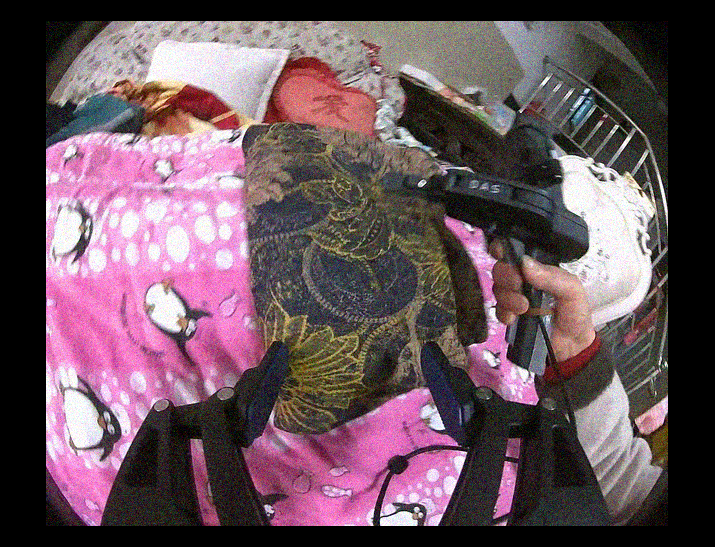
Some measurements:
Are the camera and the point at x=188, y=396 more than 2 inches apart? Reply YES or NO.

YES

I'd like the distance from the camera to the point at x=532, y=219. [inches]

4.7 inches

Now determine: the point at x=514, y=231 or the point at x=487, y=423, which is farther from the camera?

the point at x=514, y=231

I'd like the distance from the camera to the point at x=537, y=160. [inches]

4.8 inches

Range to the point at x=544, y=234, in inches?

4.8 inches

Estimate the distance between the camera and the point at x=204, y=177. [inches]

9.5 inches

